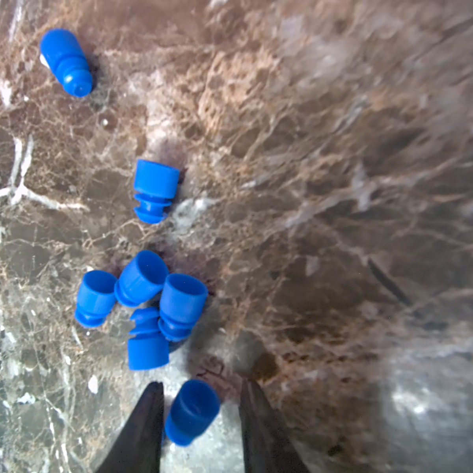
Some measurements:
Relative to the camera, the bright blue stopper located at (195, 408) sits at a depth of 9.1 centimetres.
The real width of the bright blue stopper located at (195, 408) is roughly 1.4 centimetres.
